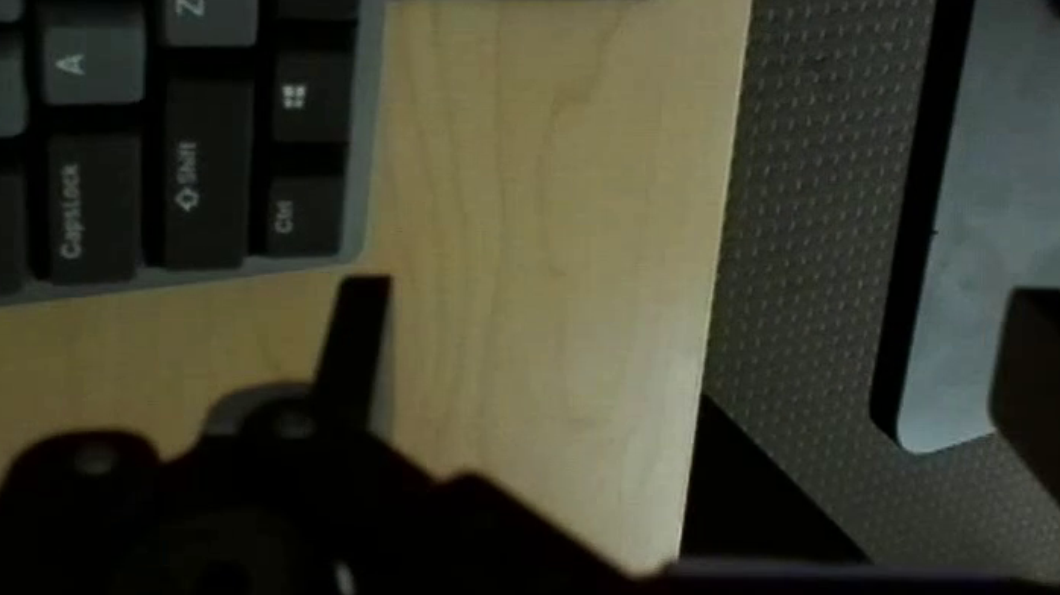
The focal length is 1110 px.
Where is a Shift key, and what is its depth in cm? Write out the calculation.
Location: (205, 102)
Edge pixels: (163, 173), (250, 175)
Apparent size = sqrt((250 - 163)**2 + (175 - 173)**2) = 87 px
Real size ~ 1.5 cm
Distance = focal length * real size / apparent size = 1110 * 1.5 / 87 = 19.1 cm
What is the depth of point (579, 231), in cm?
27.3
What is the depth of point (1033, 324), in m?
0.151
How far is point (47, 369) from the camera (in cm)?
23.4
